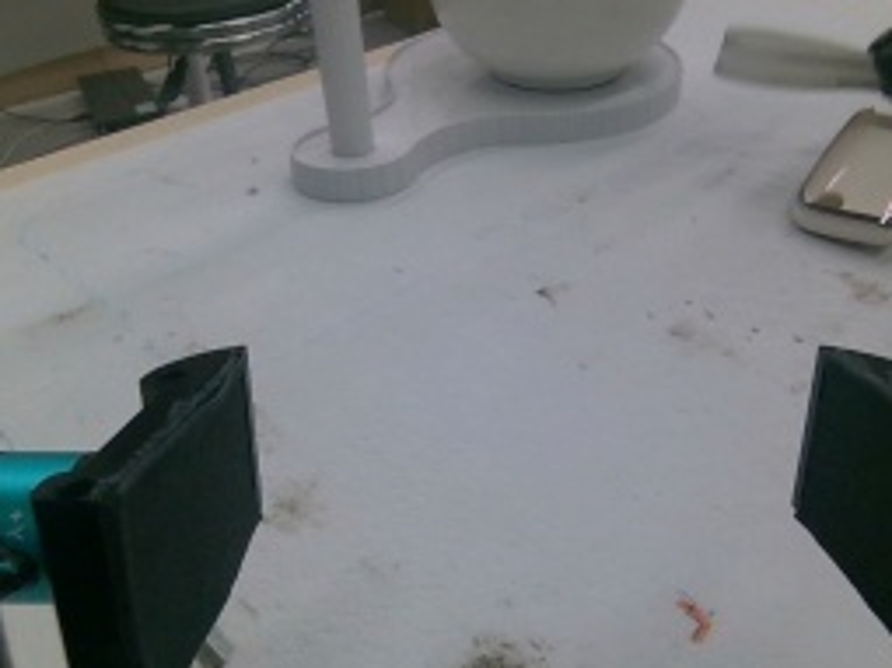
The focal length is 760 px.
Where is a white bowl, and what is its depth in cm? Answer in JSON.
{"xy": [557, 26], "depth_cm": 36.3}
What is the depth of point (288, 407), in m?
0.24
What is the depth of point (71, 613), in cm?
7.0
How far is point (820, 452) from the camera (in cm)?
10.5
